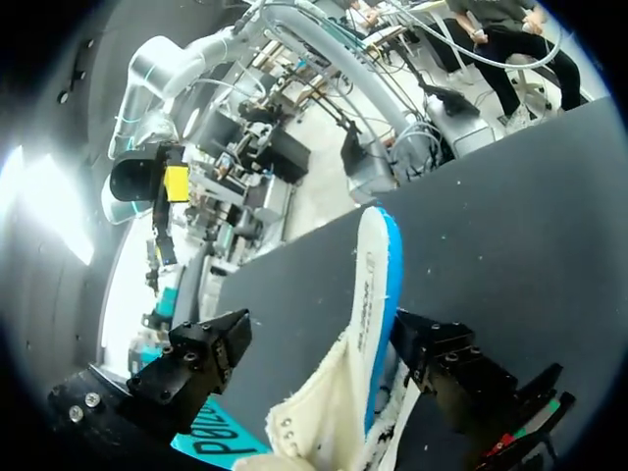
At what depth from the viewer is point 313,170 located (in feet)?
6.872

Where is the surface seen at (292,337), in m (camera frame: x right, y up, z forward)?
(-0.040, -0.140, 0.280)

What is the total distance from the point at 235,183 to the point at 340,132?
1302 mm

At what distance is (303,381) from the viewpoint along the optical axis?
0.229m

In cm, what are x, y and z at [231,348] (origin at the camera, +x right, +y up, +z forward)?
(-3.9, -4.7, 7.6)

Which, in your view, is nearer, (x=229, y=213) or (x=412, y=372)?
(x=412, y=372)

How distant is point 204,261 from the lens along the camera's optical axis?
3.736 feet

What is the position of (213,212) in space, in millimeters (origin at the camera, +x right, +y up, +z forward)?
(-2144, 583, 3770)

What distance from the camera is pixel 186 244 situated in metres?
3.783

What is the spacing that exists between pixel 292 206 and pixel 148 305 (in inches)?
160.19

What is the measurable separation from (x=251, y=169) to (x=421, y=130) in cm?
191.7

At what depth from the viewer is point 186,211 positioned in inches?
132.31

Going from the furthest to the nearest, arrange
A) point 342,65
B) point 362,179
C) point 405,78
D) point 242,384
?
1. point 405,78
2. point 362,179
3. point 342,65
4. point 242,384

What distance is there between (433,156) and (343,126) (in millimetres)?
581

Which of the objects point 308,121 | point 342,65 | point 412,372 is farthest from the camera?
point 308,121

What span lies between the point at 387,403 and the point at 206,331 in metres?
0.179

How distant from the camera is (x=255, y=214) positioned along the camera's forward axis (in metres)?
1.986

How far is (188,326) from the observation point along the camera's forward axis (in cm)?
7.1

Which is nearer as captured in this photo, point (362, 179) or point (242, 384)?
point (242, 384)

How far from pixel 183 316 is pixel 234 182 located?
159.3cm

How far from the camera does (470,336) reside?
0.064 meters

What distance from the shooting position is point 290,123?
12.093 ft

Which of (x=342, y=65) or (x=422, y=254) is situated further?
(x=342, y=65)
